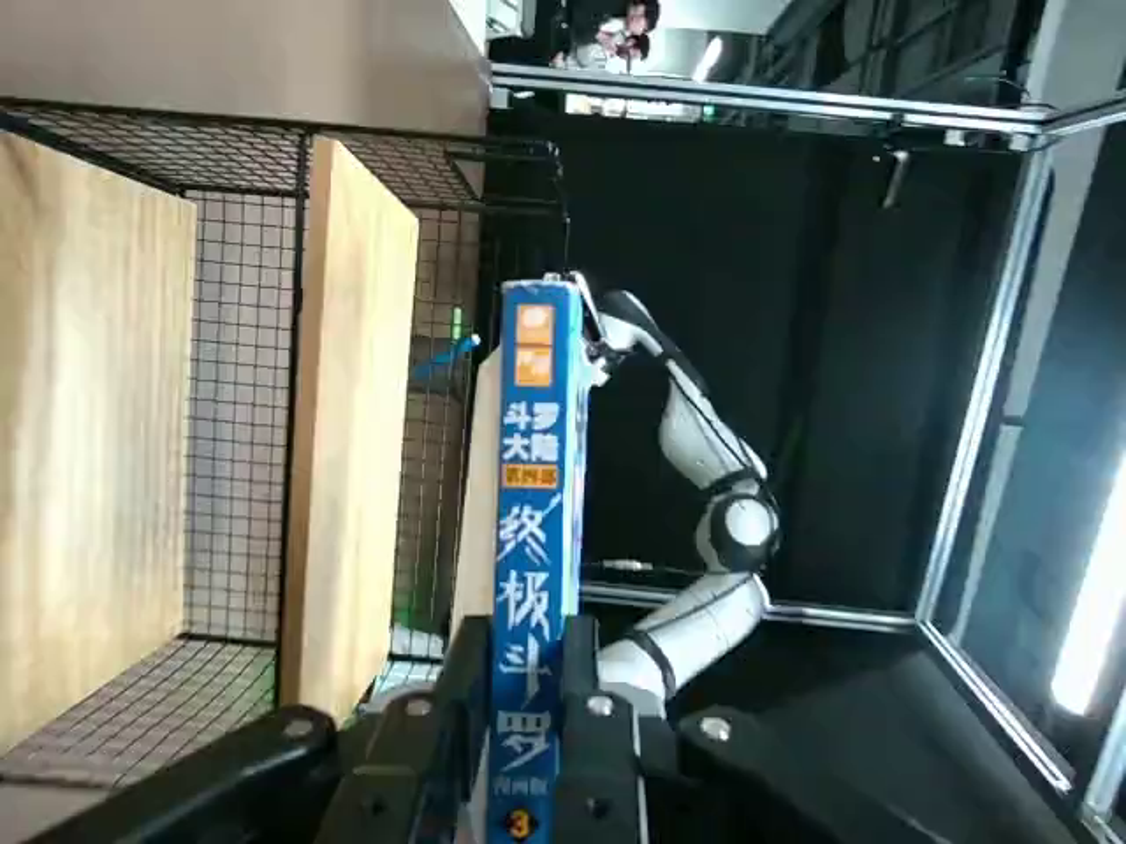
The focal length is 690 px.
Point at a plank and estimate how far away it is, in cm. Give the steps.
Position in the image: (95, 245)
Edges: (97, 169), (97, 686)
Size in pixels = 686 - 169 = 517 px
Physical size ≈ 27.9 cm
Distance = focal length * physical size / size in pixels = 690 * 27.9 / 517 = 37.2 cm
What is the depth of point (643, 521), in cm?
154.4
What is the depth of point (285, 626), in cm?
28.9
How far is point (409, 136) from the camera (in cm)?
28.2
